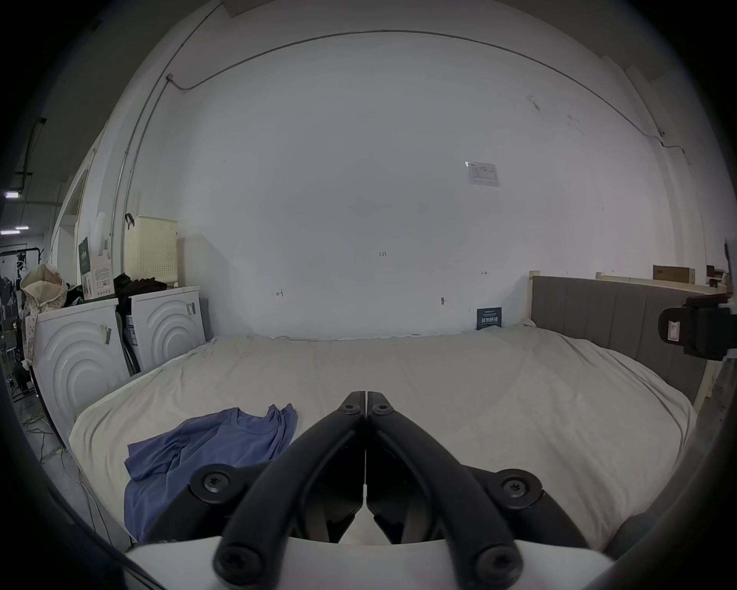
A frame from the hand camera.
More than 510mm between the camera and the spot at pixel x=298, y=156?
Yes
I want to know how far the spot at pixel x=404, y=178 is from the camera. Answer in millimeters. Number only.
1166
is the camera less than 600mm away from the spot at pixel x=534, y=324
No
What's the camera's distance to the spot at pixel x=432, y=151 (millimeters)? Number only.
1132
